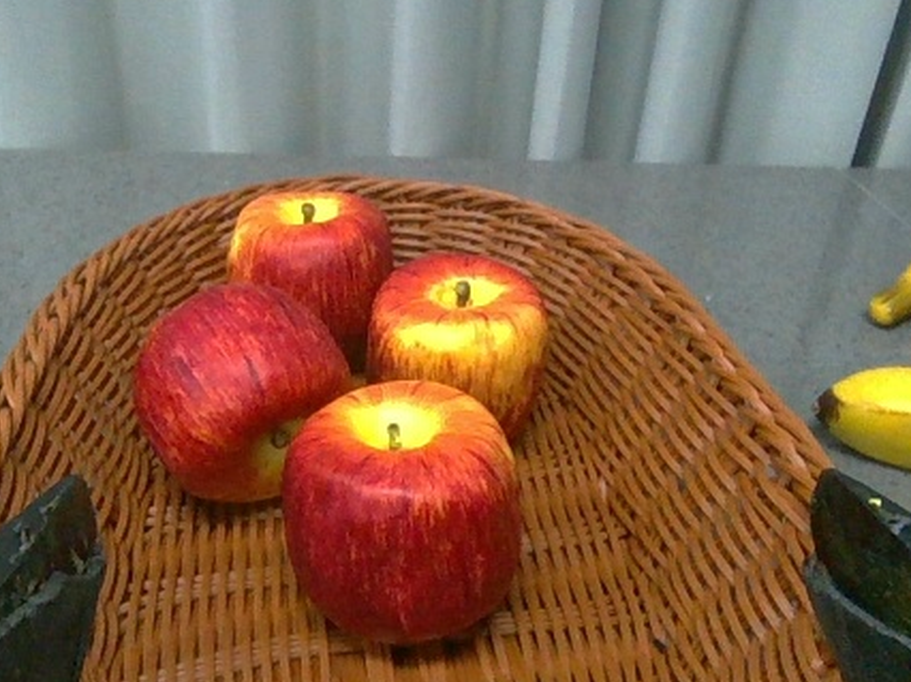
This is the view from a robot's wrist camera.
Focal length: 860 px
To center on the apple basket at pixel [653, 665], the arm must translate right.
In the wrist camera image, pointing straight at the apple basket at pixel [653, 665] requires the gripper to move down.
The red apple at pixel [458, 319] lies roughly 187 millimetres from the fingertips.
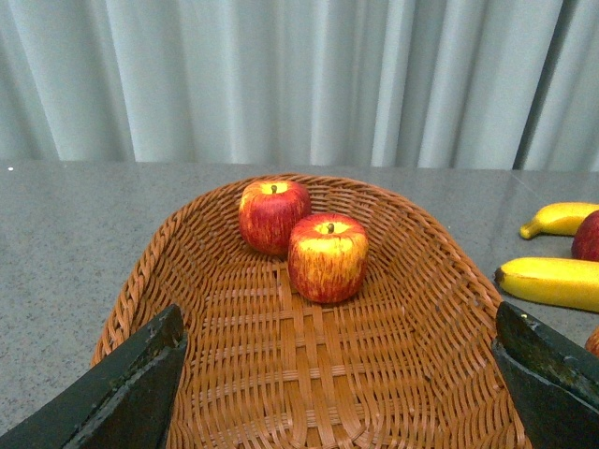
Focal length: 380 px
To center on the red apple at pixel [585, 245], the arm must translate right.
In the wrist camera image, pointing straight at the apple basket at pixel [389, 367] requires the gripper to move down.
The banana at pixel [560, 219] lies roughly 441 millimetres from the fingertips.
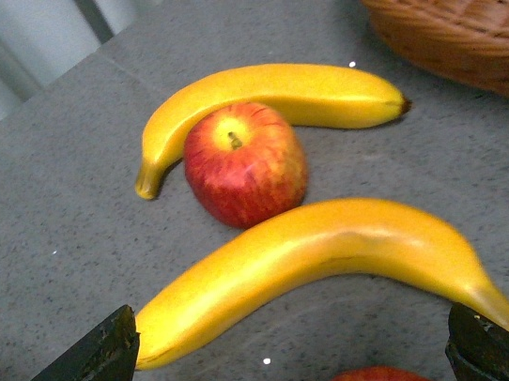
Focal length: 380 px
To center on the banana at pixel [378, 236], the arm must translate right.
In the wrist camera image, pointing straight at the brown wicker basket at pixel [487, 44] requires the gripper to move up.
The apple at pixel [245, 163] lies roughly 107 millimetres from the fingertips.
